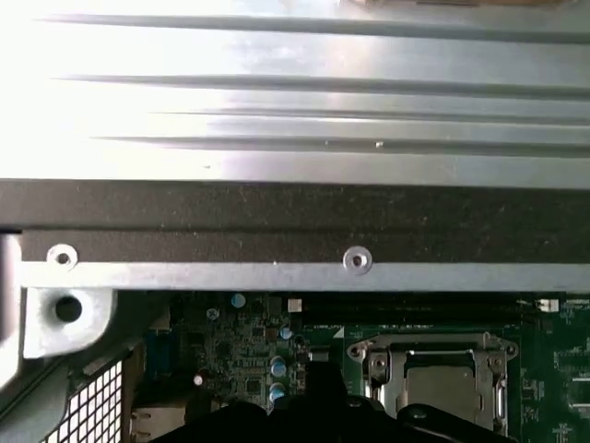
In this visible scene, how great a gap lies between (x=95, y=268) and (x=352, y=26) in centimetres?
24.2

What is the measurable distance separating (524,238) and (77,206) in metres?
0.077

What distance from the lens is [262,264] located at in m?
0.062

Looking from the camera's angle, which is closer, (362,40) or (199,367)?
(199,367)

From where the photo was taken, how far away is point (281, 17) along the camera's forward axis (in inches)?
9.46

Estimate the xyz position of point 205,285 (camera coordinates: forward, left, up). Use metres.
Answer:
(0.062, 0.015, -0.010)

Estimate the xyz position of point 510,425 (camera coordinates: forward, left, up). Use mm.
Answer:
(214, -128, -118)

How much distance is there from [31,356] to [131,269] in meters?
0.023

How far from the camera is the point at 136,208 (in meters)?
0.060

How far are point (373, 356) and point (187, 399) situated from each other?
0.335ft

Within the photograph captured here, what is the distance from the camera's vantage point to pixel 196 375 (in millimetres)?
194

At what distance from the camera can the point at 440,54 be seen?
247 mm

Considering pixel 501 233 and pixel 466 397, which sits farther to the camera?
pixel 466 397

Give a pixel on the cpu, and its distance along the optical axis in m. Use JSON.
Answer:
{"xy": [445, 383], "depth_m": 0.204}

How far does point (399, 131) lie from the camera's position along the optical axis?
0.246 meters

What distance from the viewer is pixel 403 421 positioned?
106 millimetres

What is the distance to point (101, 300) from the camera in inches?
2.44

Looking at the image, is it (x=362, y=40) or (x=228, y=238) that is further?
(x=362, y=40)
